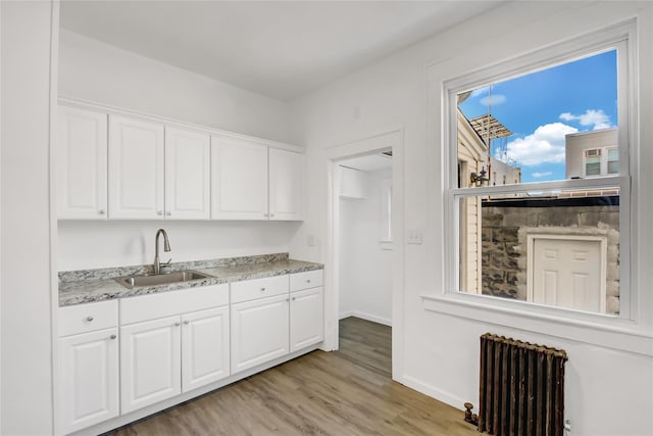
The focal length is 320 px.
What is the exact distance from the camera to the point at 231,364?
2633 millimetres

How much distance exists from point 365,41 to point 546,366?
2.57 meters

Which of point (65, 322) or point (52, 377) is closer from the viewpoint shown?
point (52, 377)

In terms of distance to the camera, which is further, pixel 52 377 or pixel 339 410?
pixel 339 410

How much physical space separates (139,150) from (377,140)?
1.97 m

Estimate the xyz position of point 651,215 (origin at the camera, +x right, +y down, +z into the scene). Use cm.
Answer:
(166, -1, 162)

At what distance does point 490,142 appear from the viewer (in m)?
2.32

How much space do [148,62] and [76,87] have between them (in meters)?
0.63

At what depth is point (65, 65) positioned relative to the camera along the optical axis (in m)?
2.42

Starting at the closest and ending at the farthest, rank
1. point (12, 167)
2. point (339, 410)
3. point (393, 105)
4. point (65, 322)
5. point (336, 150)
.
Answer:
point (12, 167), point (65, 322), point (339, 410), point (393, 105), point (336, 150)

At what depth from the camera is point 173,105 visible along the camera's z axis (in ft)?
9.75

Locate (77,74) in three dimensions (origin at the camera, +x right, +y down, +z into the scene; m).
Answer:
(-1.94, -1.12, 2.46)

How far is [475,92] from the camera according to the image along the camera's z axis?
2.40 metres

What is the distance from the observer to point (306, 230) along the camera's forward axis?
11.8 feet

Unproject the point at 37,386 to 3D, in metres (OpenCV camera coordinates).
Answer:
(-1.29, 0.75, 1.41)

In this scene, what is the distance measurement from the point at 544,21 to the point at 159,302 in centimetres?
313

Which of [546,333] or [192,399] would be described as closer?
[546,333]

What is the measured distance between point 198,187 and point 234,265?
0.92 metres

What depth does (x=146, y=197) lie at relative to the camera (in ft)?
8.20

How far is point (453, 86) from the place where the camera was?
7.95 feet

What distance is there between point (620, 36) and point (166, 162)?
3104 mm

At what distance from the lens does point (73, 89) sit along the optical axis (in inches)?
96.5

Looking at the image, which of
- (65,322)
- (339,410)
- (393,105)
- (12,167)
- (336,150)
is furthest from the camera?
(336,150)
